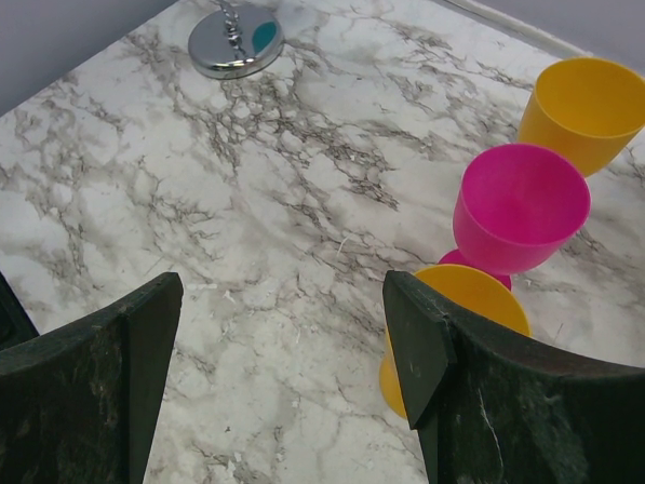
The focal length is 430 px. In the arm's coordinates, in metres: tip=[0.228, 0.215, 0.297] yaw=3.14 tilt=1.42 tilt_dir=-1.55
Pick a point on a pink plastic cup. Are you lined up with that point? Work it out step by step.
Pink plastic cup: at (523, 198)
Going straight down, the gripper lands at: (328, 404)
Gap right in the image ≈ 0.169 m
Gap up in the image ≈ 0.128 m
Image right, in the arm's axes = (cos(yaw), sin(yaw)) = (cos(3.14), sin(3.14)) = (-1.000, 0.002)
Image up, in the arm's axes = (-sin(yaw), cos(yaw)) = (-0.002, -1.000)
Move = gap right * image right + gap up * image up = 0.169 * (-1.000, 0.002) + 0.128 * (-0.002, -1.000) = (-0.169, -0.128) m
Goal = tip + move = (0.228, 0.215) + (-0.169, -0.128) = (0.059, 0.087) m
Length of the move = sqrt((-0.169)^2 + (-0.128)^2) = 0.212 m
Lined up (within 0.02 m)? 0.212 >= 0.02, so no
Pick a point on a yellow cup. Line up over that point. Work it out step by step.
Yellow cup: at (586, 106)
Going straight down, the gripper lands at: (328, 404)
Gap right in the image ≈ 0.235 m
Gap up in the image ≈ 0.203 m
Image right, in the arm's axes = (cos(yaw), sin(yaw)) = (cos(3.14), sin(3.14)) = (-1.000, 0.002)
Image up, in the arm's axes = (-sin(yaw), cos(yaw)) = (-0.002, -1.000)
Move = gap right * image right + gap up * image up = 0.235 * (-1.000, 0.002) + 0.203 * (-0.002, -1.000) = (-0.235, -0.203) m
Goal = tip + move = (0.228, 0.215) + (-0.235, -0.203) = (-0.007, 0.012) m
Length of the move = sqrt((-0.235)^2 + (-0.203)^2) = 0.311 m
Lined up already (within 0.02 m)? 0.311 >= 0.02, so no
